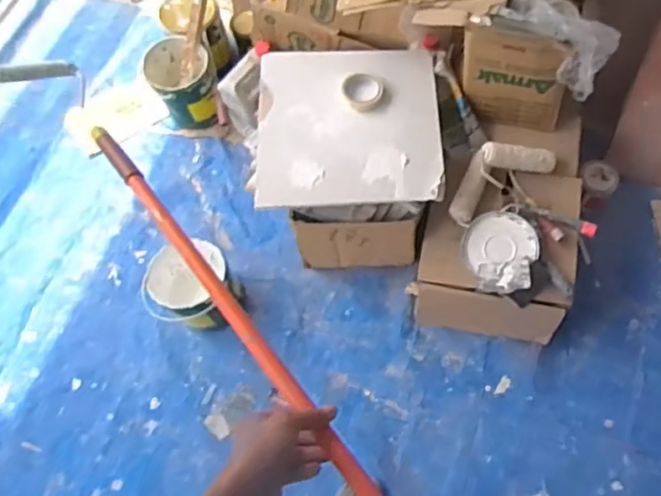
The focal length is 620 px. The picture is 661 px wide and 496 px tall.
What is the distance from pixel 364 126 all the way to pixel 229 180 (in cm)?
52.9

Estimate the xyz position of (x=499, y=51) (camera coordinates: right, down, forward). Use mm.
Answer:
(375, -432, 1299)

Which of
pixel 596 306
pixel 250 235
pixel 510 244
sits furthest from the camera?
pixel 250 235

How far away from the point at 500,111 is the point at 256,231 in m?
0.706

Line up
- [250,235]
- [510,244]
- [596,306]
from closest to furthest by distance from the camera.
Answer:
[510,244], [596,306], [250,235]

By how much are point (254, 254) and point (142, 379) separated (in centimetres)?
39.5

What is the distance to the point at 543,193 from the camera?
1435mm

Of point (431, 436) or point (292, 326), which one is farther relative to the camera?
point (292, 326)

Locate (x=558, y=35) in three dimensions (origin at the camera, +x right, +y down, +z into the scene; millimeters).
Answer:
(463, -431, 1178)

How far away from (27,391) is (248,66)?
936mm

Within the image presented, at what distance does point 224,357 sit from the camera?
1604 millimetres

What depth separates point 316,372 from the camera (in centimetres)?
155.8

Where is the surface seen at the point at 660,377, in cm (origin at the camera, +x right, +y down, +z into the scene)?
(82.7, 32.5, 143.7)

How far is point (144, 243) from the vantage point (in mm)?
1747

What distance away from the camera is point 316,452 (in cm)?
63.8

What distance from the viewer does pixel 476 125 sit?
146.4 centimetres

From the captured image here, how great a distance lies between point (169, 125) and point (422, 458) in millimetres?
1165

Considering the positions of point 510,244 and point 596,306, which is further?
point 596,306

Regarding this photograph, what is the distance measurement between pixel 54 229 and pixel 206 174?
42.3 cm

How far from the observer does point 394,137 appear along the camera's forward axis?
136.2cm

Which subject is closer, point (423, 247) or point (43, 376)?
point (423, 247)

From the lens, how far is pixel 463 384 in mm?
1492

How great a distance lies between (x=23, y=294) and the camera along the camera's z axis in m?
1.743
